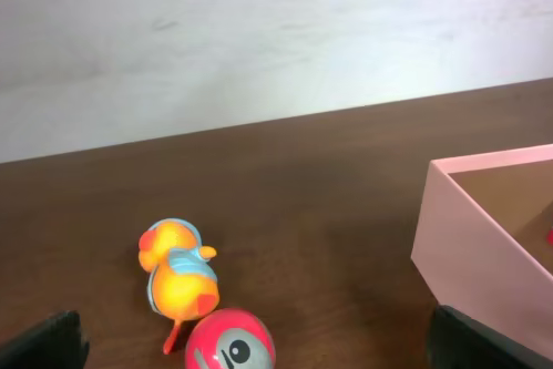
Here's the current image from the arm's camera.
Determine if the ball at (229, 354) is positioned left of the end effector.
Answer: yes
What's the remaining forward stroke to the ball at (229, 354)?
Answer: 3.2 in.
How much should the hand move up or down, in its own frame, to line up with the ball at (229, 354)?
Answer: Down by 4.1 in.
